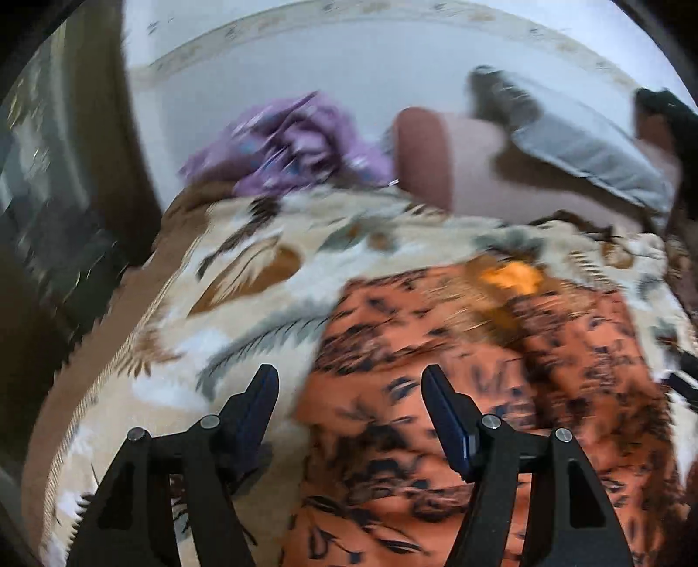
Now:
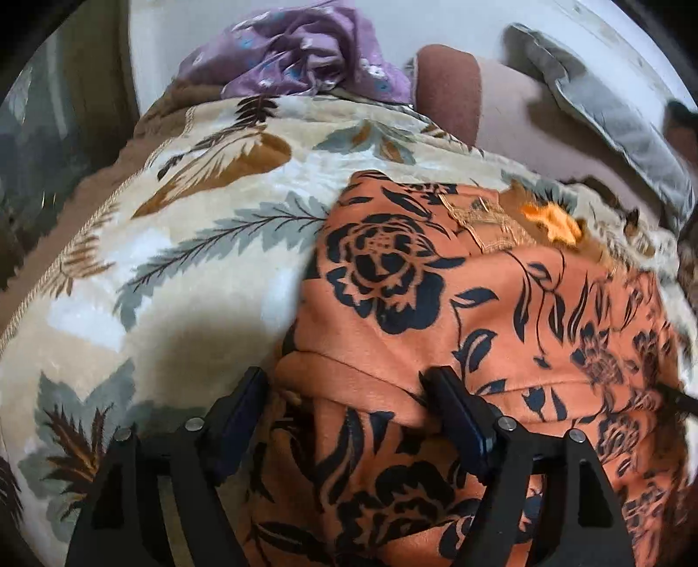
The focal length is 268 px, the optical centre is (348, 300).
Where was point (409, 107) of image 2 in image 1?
[391, 186]
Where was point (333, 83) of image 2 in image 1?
[326, 174]
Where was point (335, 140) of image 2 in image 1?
[332, 241]
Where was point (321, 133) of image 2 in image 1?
[321, 237]
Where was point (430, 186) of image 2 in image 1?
[406, 276]
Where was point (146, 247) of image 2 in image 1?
[211, 342]
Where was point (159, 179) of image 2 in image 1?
[200, 278]
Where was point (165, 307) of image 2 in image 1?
[235, 386]
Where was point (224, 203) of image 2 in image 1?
[261, 308]
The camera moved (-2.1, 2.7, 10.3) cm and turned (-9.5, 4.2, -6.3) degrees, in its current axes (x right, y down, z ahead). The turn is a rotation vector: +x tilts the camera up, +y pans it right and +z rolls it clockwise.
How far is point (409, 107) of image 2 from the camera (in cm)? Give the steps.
Same point in image 1: (391, 186)
Lens distortion: too large to triangulate
Depth by eye ≈ 35.2 cm
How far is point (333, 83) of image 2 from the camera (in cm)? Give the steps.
Same point in image 1: (326, 174)
Lens distortion: too large to triangulate
Depth by eye ≈ 32.4 cm
